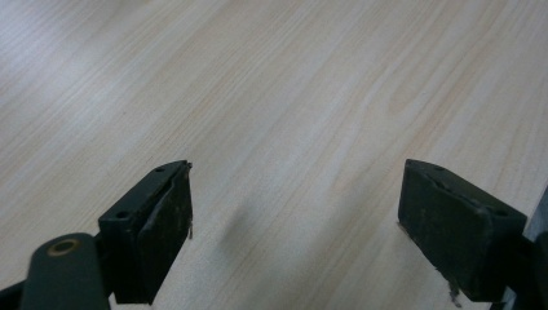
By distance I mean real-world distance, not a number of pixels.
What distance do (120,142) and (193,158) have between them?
43 mm

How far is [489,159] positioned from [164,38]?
185 millimetres

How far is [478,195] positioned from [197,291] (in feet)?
0.343

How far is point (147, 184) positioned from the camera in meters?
0.077

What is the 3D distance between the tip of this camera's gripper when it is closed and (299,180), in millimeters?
14

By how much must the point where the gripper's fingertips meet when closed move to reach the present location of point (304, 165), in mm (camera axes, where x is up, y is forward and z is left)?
(2, 16, -4)

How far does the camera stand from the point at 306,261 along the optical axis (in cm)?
11.4

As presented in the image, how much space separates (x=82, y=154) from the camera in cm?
14.8

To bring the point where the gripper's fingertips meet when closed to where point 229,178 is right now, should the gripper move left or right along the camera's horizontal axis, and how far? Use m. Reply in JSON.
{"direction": "left", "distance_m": 0.031}

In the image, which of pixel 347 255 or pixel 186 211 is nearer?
pixel 186 211

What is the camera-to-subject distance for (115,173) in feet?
0.463

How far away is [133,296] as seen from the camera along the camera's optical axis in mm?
65

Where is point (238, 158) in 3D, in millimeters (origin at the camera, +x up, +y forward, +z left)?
(-1, 135, 17)

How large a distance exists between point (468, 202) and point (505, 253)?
13 millimetres

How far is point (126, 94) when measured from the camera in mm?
160

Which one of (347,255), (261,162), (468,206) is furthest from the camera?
(261,162)

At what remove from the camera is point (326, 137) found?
0.133m

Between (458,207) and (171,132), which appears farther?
(171,132)

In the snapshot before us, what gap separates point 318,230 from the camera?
11.8 cm

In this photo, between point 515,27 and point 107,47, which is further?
point 107,47

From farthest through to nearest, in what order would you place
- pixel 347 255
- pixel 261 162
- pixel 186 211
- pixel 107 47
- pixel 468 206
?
pixel 107 47
pixel 261 162
pixel 347 255
pixel 186 211
pixel 468 206

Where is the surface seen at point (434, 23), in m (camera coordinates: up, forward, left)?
(0.071, 0.151, -0.087)

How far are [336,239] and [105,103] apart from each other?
5.71 inches

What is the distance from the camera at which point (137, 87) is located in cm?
16.1

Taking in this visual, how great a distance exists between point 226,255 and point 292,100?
81mm

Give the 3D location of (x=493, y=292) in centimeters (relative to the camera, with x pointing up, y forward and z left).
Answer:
(-3.2, 6.4, -5.0)

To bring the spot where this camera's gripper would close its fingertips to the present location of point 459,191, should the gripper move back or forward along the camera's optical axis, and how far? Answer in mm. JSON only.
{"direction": "back", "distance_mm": 43}
